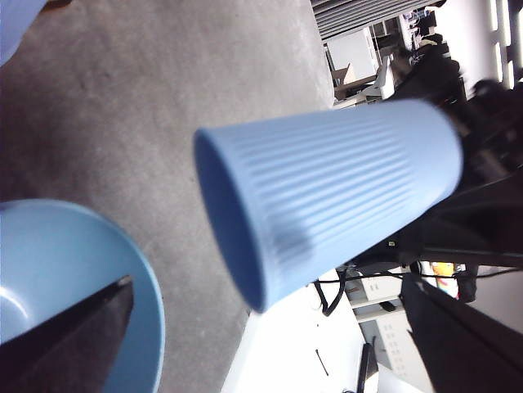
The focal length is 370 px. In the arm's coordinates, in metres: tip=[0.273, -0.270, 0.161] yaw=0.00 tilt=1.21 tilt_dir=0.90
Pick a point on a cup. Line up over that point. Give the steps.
Cup: pixel (327, 196)
Where the gripper would land: (270, 286)
Gap right in the image ≈ -0.001 m
Gap up in the image ≈ 0.026 m
Image right, in the arm's axes = (cos(yaw), sin(yaw)) = (cos(0.00), sin(0.00)) = (1.000, 0.000)
Image up, in the arm's axes = (-sin(yaw), cos(yaw)) = (0.000, 1.000)
Move = gap right · image right + gap up · image up = -0.001 · (1.000, 0.000) + 0.026 · (0.000, 1.000) = (-0.001, 0.026) m
Goal = tip + move = (0.273, -0.270) + (-0.001, 0.026) = (0.272, -0.244) m
Length of the move = √((-0.001)² + 0.026²) = 0.026 m
Already lined up (within 0.02 m)? 0.026 ≥ 0.02, so no
